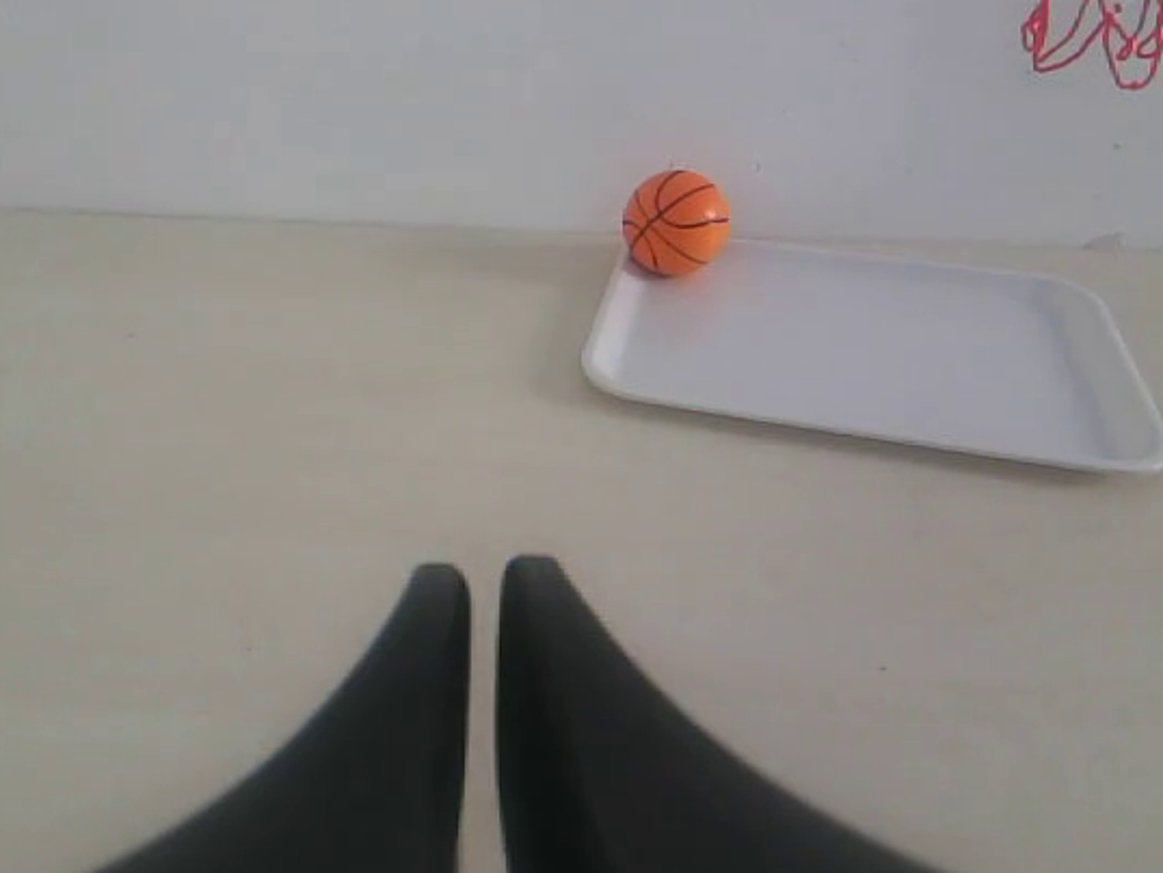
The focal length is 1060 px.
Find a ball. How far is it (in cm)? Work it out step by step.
Location: (677, 223)
Edge pixels: (676, 169), (676, 277)
Span in the image = 277 - 169 = 108 px
Physical span ≈ 6.1 cm
Depth = focal length * physical span / span in the image = 1060 * 6.1 / 108 = 59.9 cm
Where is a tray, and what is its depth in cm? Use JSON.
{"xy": [876, 353], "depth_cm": 55.2}
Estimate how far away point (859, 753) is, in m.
0.341
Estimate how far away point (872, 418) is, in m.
0.501
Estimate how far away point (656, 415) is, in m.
0.505
